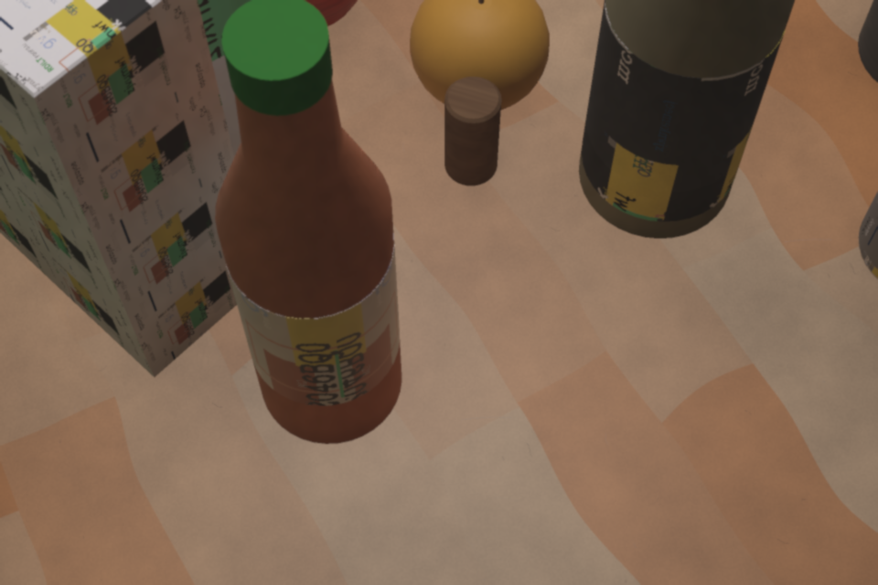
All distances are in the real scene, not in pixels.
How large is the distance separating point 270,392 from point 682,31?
21.2 cm

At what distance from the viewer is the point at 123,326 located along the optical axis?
57.3cm

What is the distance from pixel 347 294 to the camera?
1.572 ft

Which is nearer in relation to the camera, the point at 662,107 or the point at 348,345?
the point at 348,345

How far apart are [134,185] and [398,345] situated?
0.127 m

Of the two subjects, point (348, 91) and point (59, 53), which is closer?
point (59, 53)

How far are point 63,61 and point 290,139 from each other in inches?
2.95

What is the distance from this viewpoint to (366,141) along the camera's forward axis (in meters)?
0.659

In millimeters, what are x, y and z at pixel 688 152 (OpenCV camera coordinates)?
(101, -57, 572)

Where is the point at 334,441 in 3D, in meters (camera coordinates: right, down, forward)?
(-0.043, 0.062, 0.586)

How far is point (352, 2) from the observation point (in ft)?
2.173

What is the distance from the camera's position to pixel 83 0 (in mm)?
440

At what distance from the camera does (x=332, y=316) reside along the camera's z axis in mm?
488

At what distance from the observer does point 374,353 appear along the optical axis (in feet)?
1.744

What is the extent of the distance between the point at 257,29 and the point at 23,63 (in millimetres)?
80

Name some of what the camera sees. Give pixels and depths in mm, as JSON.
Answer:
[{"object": "cylinder", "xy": [472, 130], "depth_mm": 606}]

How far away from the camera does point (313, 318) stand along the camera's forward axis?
486 mm
